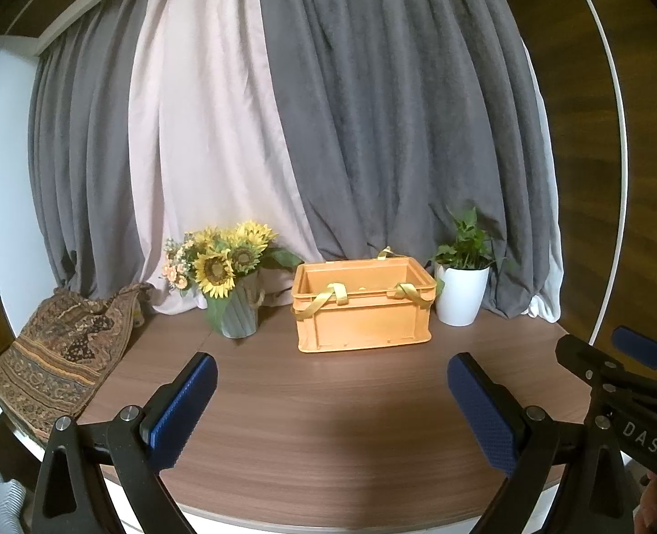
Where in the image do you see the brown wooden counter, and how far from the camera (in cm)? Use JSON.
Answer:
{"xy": [336, 421], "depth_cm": 40.0}

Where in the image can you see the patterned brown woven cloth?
[59,353]

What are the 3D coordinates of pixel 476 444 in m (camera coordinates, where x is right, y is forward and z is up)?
(0.221, 0.313, -0.265)

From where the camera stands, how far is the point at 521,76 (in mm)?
426

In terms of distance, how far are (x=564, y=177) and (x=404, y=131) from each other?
436 mm

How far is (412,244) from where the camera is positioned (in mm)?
692

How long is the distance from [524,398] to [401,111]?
654 millimetres

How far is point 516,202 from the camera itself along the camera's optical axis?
53.8 centimetres

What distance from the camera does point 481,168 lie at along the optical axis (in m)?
0.570

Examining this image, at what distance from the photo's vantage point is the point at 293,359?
1.844ft

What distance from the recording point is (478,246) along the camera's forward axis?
541mm

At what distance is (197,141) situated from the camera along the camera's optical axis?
0.612 metres

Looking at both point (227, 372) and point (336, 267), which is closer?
point (227, 372)

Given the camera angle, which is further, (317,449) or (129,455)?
(317,449)

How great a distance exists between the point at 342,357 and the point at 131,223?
764 mm

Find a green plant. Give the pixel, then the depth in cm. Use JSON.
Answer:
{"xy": [463, 284], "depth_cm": 57.2}

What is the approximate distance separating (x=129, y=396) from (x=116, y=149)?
0.690 metres

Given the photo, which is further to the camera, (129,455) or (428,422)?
(428,422)

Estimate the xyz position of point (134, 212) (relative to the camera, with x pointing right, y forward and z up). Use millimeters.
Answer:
(-613, 714, 177)

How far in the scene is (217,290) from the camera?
52.7cm
